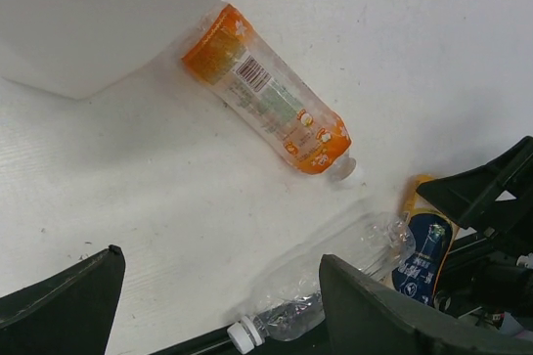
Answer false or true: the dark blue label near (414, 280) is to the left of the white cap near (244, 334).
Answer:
False.
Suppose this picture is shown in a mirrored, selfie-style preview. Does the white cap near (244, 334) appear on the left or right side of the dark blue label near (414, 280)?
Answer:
Right.
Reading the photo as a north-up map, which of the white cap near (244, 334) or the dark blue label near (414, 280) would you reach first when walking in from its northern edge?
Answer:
The dark blue label.
